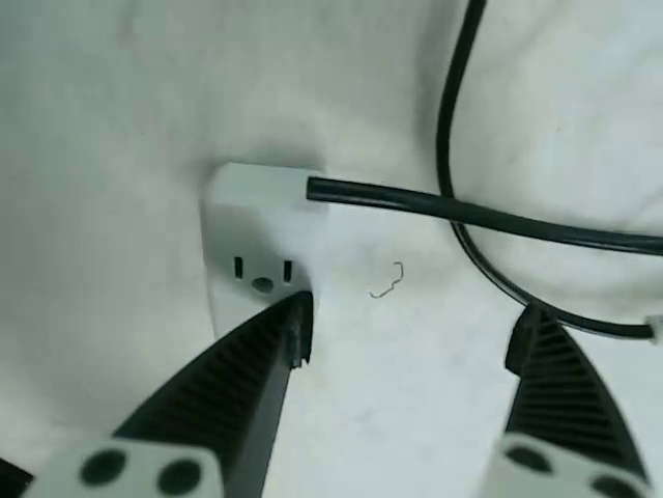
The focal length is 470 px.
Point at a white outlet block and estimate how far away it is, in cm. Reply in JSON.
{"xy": [263, 230], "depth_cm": 12.2}
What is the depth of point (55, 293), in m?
0.146
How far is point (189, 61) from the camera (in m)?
0.108
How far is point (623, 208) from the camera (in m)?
0.115
